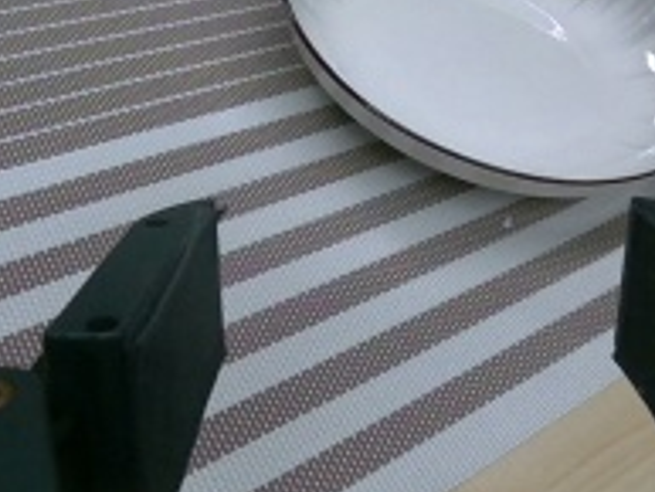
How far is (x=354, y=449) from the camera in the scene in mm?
204

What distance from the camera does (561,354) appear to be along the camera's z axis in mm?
234

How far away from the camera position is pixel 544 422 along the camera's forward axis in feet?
0.720

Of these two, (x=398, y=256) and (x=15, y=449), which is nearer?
(x=15, y=449)

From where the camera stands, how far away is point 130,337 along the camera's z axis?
0.072 meters

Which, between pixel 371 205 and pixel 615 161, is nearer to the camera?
pixel 371 205

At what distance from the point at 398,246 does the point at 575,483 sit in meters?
0.091

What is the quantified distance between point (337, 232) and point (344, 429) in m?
0.068

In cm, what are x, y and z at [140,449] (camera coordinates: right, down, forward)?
(-1.8, 2.0, 7.4)

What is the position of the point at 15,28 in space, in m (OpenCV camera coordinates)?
(-0.116, -0.081, 0.276)

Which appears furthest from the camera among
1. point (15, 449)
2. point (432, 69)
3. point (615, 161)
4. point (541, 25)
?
point (541, 25)

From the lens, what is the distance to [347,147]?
271mm

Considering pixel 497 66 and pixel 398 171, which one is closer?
pixel 398 171

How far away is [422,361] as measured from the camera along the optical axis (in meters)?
0.224

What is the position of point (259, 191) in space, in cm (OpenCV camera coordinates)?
(-2.3, -1.9, 25.1)

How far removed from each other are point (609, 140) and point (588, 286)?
74 mm

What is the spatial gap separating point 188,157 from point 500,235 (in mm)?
112

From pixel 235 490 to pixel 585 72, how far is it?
239 millimetres

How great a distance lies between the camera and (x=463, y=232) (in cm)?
25.7

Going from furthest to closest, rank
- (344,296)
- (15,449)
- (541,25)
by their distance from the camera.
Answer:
(541,25), (344,296), (15,449)

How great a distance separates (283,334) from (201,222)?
0.420 feet

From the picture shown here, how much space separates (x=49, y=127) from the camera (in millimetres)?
250

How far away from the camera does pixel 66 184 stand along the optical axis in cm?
23.8
